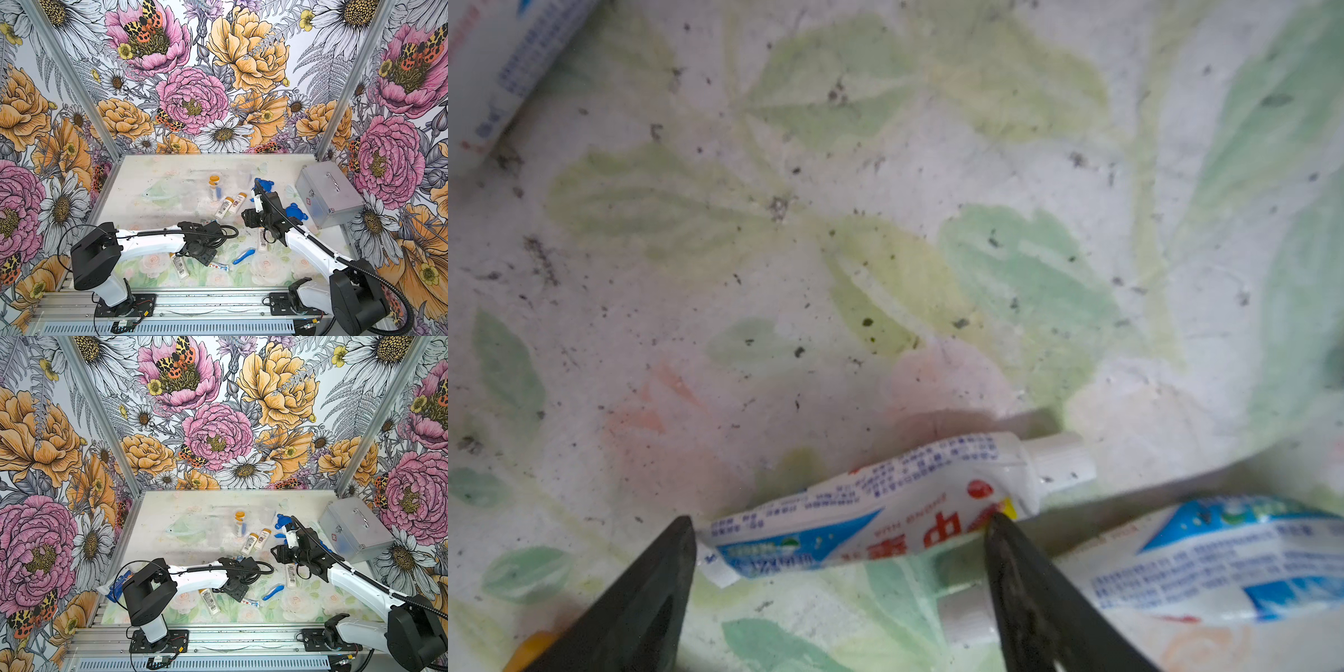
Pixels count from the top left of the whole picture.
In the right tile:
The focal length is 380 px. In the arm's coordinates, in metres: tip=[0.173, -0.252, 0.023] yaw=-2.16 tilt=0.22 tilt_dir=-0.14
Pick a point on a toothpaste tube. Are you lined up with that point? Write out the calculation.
Toothpaste tube: pixel (871, 511)
Going straight down, the gripper lands at: (844, 537)
Offset right in the image ≈ 0.007 m
Offset up in the image ≈ 0.008 m
Image right, in the arm's axes = (cos(yaw), sin(yaw)) = (cos(-2.16), sin(-2.16)) = (-0.556, -0.831)
Image up, in the arm's axes = (-sin(yaw), cos(yaw)) = (0.831, -0.556)
Move = offset right * image right + offset up * image up = 0.007 * (-0.556, -0.831) + 0.008 * (0.831, -0.556) = (0.003, -0.010) m
Goal = tip + move = (0.173, -0.252) + (0.003, -0.010) = (0.176, -0.262) m
Length of the move = sqrt(0.003^2 + (-0.010)^2) = 0.010 m
Lined up (within 0.02 m)? 0.010 < 0.02, so yes
